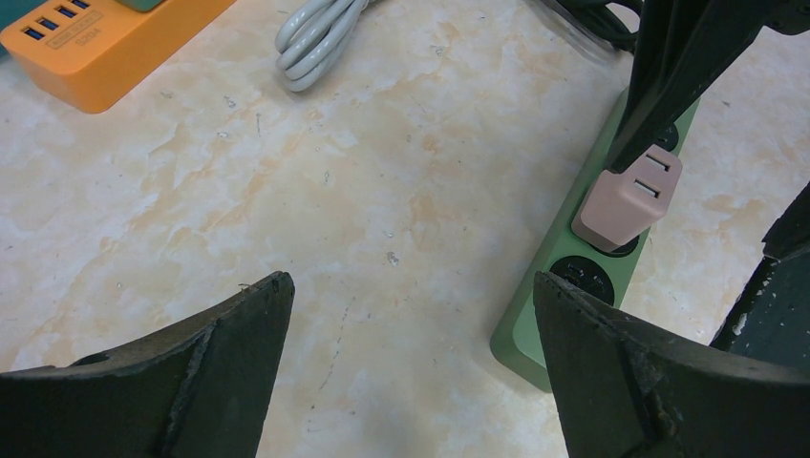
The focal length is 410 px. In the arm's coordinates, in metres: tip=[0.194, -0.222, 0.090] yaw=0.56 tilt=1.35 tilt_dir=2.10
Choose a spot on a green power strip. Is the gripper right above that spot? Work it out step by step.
Green power strip: at (516, 347)
Where the gripper would land: (390, 333)
Error right in the picture ≈ 0.057 m
Error up in the picture ≈ -0.011 m
Picture right, in the arm's axes = (cos(yaw), sin(yaw)) = (cos(0.56), sin(0.56)) = (0.847, 0.531)
Picture up, in the arm's axes = (-sin(yaw), cos(yaw)) = (-0.531, 0.847)
Move = error right × picture right + error up × picture up = 0.057 × (0.847, 0.531) + (-0.011) × (-0.531, 0.847) = (0.054, 0.021) m
Target = tip + move = (0.194, -0.222) + (0.054, 0.021) = (0.248, -0.201) m
Distance to move = √(0.054² + 0.021²) = 0.058 m
Lined up (within 0.02 m)? 0.058 ≥ 0.02, so no
